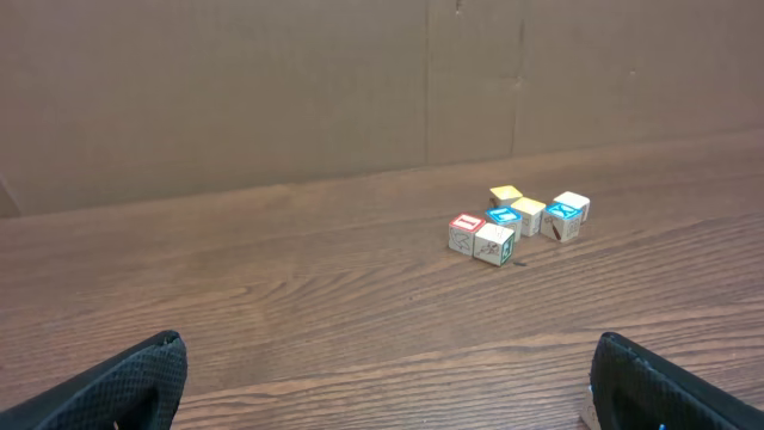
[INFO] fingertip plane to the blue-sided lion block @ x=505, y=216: 31cm
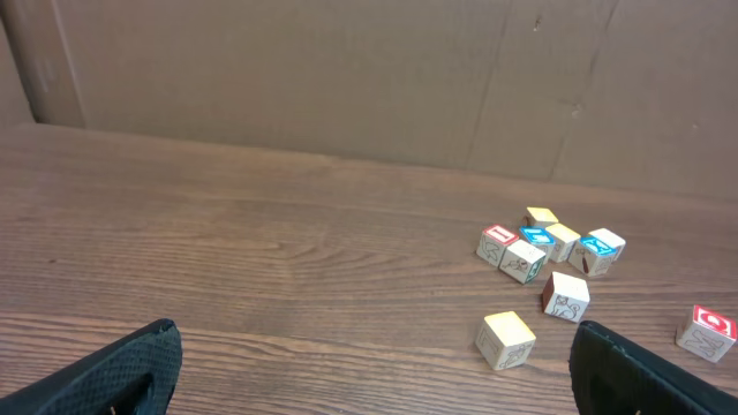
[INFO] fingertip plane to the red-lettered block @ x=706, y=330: 17cm
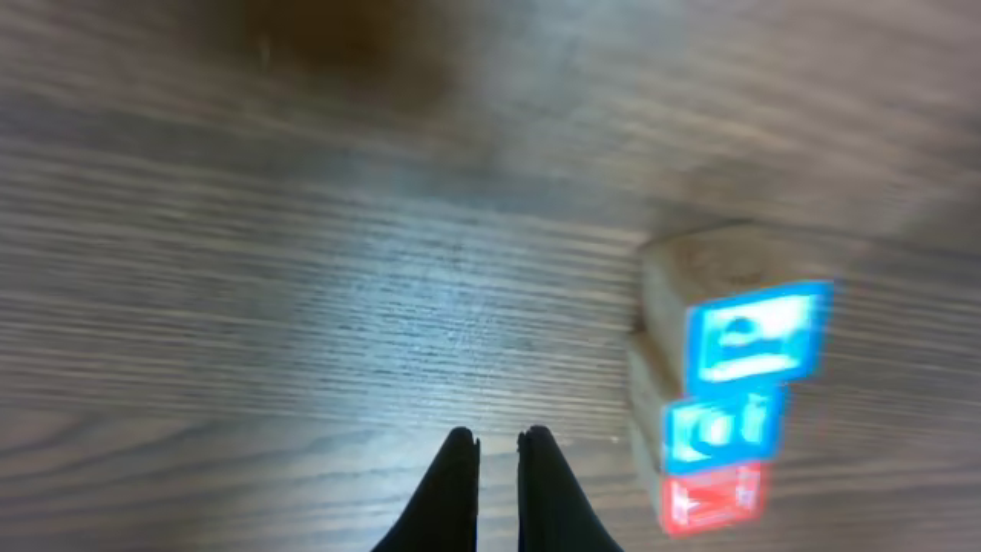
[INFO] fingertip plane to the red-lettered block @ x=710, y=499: 3cm
